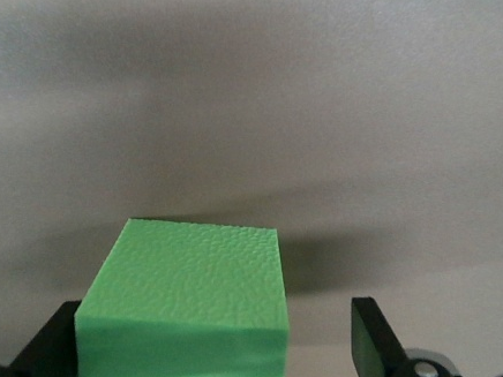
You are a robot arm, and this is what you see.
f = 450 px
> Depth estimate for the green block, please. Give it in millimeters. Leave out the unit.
122
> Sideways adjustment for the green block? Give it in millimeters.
left: 8
